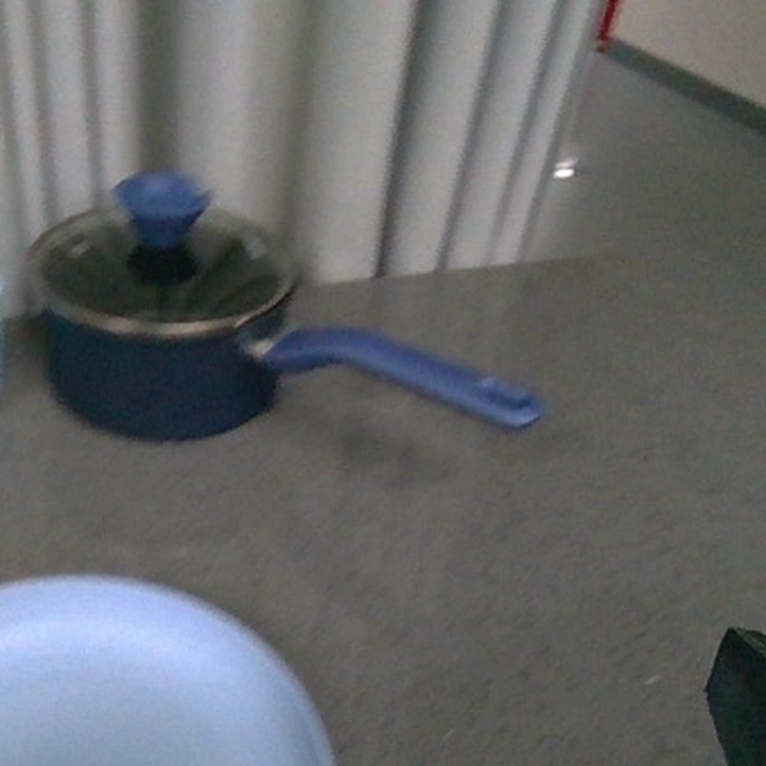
**Question:** Determine whether the gripper lies to the right or left of the long handle in image coordinates.
**Answer:** left

**Question:** Does a forward move of 20 cm leave the gripper's fingertips short of the long handle? Answer yes or no.
**Answer:** Yes

